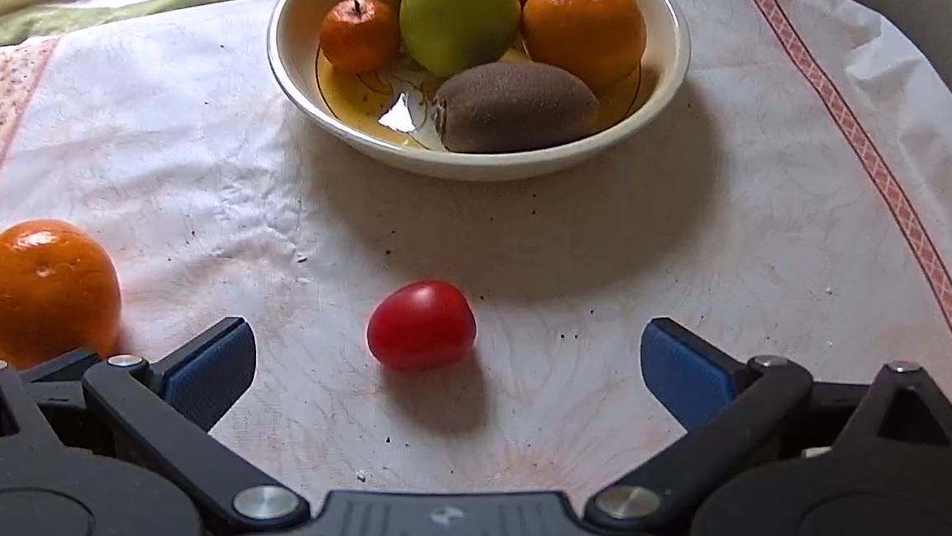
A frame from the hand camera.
From the lens, the small red tomato is about 19.5 cm away.
The small red tomato measures 3.7 cm across.
